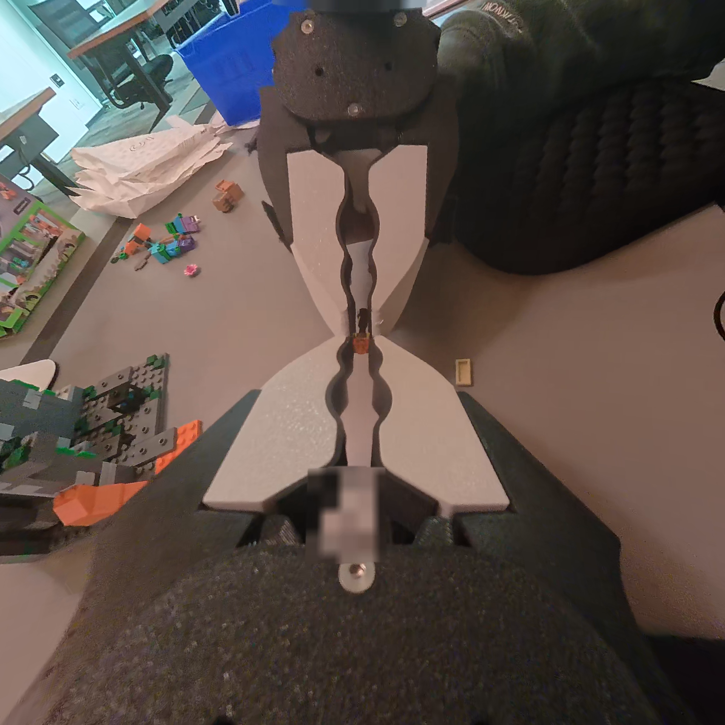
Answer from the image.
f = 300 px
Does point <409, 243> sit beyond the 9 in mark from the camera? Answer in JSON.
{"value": false}
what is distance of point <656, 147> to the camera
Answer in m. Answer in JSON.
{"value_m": 0.183}
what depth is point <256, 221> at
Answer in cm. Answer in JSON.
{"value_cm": 32.8}
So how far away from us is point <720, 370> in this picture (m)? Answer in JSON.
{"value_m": 0.137}
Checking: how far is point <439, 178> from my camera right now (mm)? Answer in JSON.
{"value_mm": 136}
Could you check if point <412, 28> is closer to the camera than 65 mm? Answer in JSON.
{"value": false}
